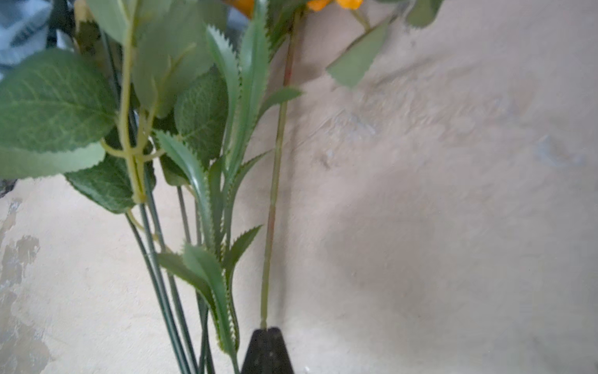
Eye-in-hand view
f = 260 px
the spot at <94, 144> z distance from camera ... 3.3 inches
the spot at <387, 361> depth estimate ... 4.5 inches
viewer distance to the spot at <273, 320> ... 5.2 inches
the spot at <335, 369> depth from viewpoint ... 4.7 inches
the spot at <132, 140> z-depth ... 3.4 inches
